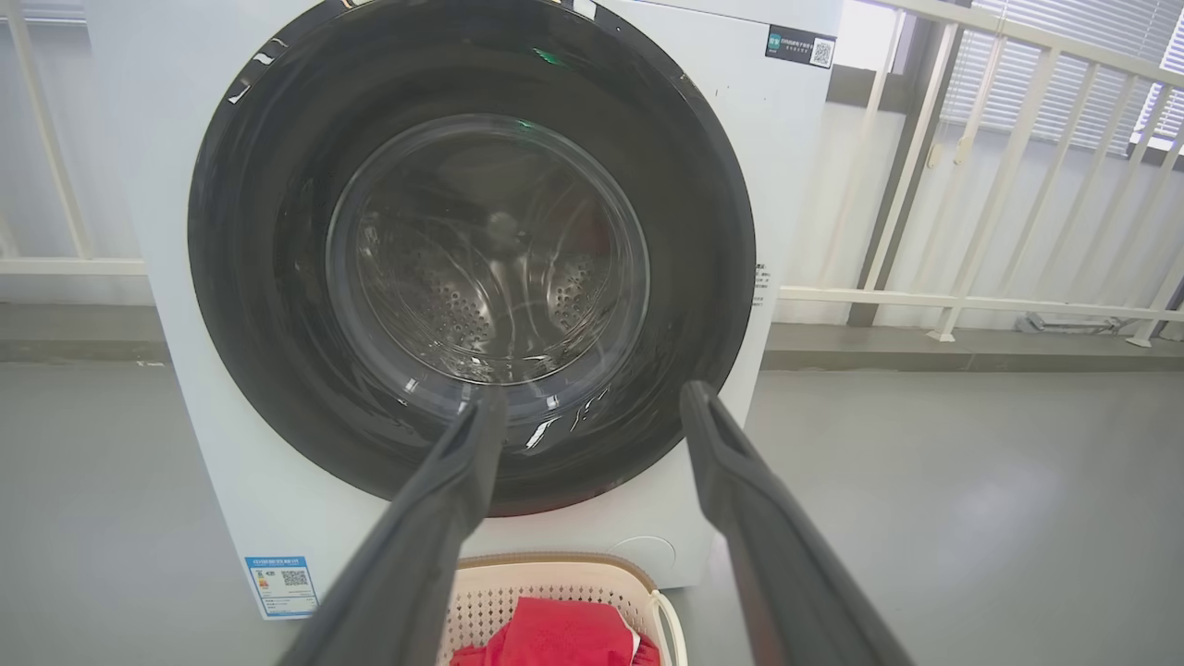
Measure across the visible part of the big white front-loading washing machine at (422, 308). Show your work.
True size ≈ 57.6 cm
Edges: (159, 308), (771, 308)
Apparent size = 771 - 159 = 612 px
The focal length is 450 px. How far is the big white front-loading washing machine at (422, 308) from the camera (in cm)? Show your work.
Distance from the camera = focal length * true size / apparent size = 450 * 57.6 / 612 = 42.4 cm
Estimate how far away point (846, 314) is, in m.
1.634
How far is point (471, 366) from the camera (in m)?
0.494
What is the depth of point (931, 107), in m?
1.268
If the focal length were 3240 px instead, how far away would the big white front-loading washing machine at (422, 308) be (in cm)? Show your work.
Distance from the camera = focal length * true size / apparent size = 3240 * 57.6 / 612 = 304.9 cm
